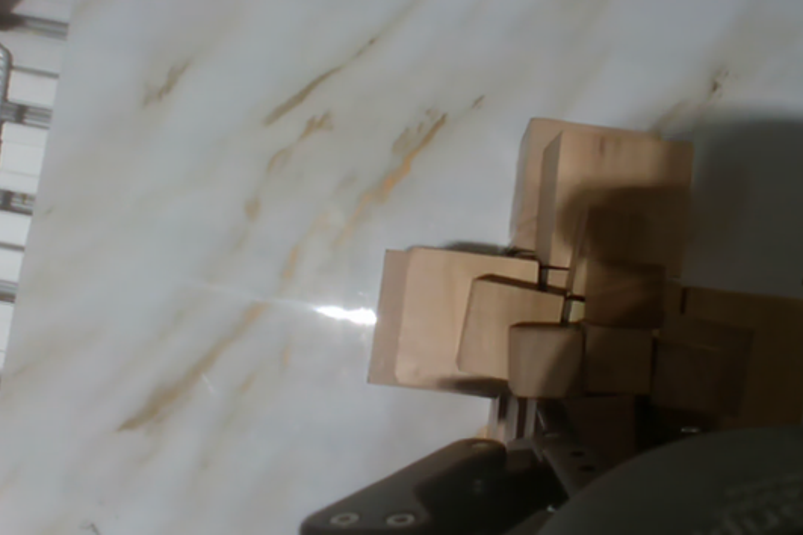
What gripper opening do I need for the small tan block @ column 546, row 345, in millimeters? around 21 millimeters
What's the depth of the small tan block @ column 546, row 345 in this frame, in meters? around 0.199 meters
